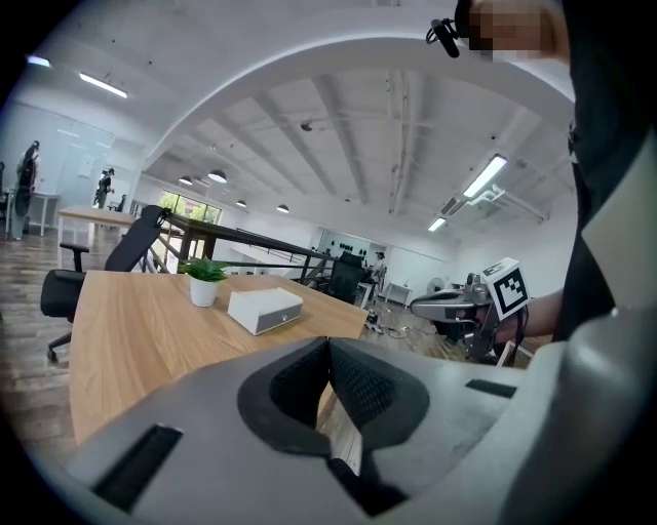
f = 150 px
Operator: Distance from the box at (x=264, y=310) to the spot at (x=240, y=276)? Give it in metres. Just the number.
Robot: 0.58
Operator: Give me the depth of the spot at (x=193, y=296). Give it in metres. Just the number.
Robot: 0.42
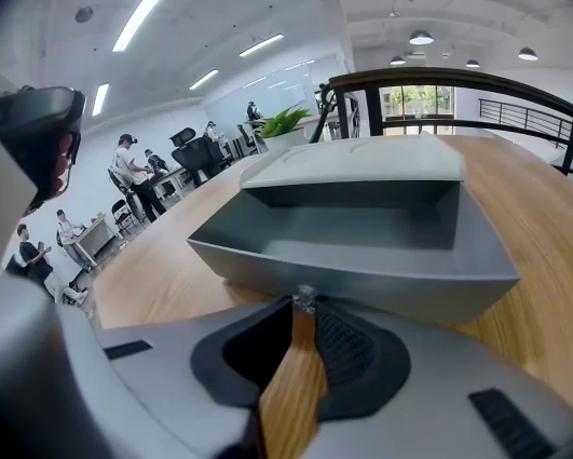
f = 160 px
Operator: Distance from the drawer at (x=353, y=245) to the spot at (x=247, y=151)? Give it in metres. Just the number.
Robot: 5.88
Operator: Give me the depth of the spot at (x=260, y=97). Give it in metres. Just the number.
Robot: 3.98
